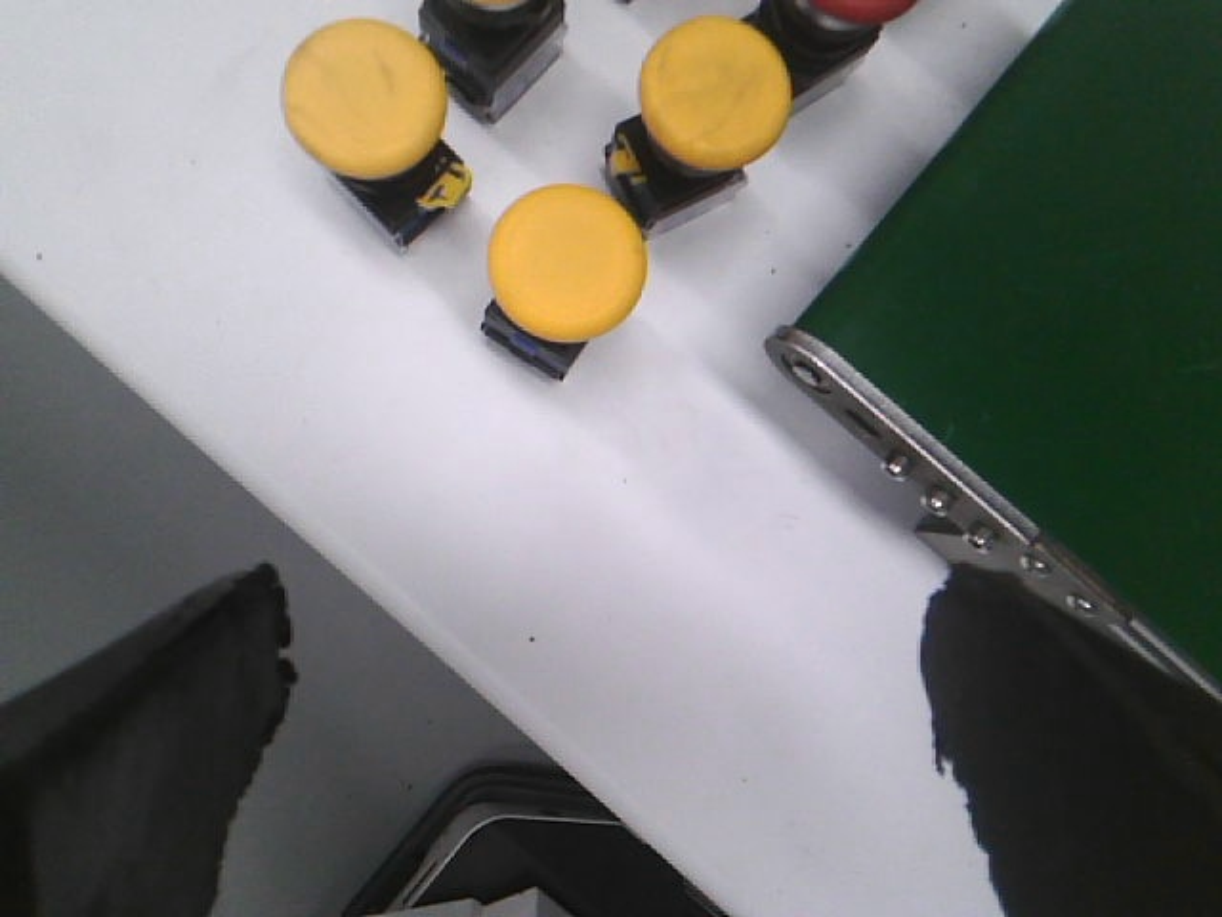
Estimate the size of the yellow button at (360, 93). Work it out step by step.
Actual span ≈ 3.7 cm
Edges: (306, 39), (422, 155)
Span in pixels = √((422 - 306)² + (155 - 39)²) = 164 px
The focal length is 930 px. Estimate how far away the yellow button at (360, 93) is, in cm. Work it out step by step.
Depth = focal length × actual span / span in pixels = 930 × 3.7 / 164 = 21.0 cm
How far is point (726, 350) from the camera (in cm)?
30.0
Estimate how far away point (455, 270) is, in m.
0.293
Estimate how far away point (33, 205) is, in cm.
27.9
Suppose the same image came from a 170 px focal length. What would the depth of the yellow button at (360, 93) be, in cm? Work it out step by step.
Depth = focal length × actual span / span in pixels = 170 × 3.7 / 164 = 3.8 cm
